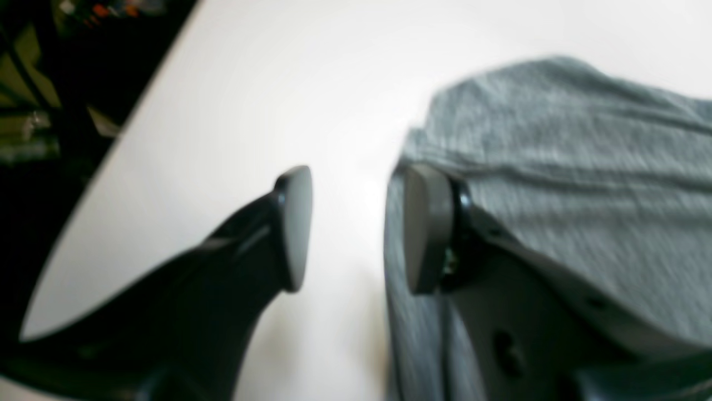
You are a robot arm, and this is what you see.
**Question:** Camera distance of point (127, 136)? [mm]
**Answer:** Around 260 millimetres.

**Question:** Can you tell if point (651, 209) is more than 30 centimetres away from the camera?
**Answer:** No.

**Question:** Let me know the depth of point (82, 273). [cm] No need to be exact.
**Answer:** Around 22 centimetres.

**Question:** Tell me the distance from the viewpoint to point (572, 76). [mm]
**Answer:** Around 218 millimetres.

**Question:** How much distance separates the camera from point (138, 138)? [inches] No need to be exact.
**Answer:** Around 10 inches.

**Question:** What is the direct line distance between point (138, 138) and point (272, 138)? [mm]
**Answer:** Around 123 millimetres.

